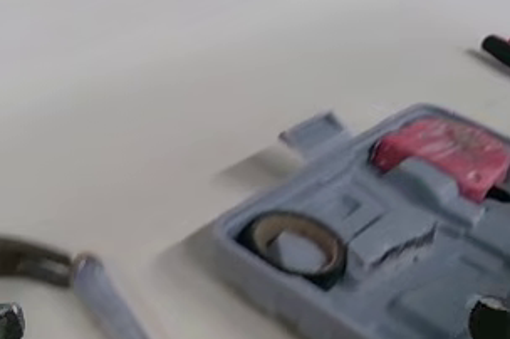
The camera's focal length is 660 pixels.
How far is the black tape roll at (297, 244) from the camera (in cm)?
26.7
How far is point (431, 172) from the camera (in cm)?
31.7
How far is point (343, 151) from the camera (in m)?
0.321
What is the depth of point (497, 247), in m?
0.287
